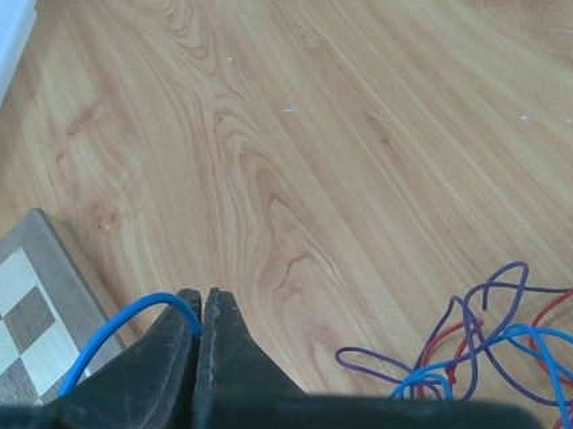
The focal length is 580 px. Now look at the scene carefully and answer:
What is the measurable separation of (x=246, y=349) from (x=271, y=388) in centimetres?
1.8

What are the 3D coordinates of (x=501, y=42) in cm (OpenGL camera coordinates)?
(11.0, 8.9, -31.5)

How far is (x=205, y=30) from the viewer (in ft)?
1.304

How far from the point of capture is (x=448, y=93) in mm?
314

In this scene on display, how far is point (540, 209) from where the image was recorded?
10.80 inches

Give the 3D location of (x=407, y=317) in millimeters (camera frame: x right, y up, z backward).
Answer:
(55, -48, -274)

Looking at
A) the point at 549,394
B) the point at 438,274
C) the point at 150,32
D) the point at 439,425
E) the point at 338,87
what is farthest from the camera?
the point at 150,32

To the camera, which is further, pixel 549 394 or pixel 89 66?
pixel 89 66

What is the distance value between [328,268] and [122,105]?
0.653 ft

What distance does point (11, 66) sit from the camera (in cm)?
43.9

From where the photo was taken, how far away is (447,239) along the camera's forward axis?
11.14 inches

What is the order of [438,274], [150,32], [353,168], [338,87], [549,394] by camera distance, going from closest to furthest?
[549,394] → [438,274] → [353,168] → [338,87] → [150,32]

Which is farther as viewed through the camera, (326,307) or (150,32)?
(150,32)

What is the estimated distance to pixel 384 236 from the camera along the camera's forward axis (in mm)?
294

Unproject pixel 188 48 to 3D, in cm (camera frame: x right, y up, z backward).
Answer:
(-6.8, 11.4, -39.6)

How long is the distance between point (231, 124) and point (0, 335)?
0.189m

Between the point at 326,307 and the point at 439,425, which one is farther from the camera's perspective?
the point at 326,307

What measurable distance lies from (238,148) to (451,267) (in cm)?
14.2

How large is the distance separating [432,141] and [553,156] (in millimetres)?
55

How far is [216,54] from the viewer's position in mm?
385

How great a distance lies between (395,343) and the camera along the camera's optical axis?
271 millimetres

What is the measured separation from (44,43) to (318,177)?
0.932ft

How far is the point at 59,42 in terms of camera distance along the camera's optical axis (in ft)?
1.488
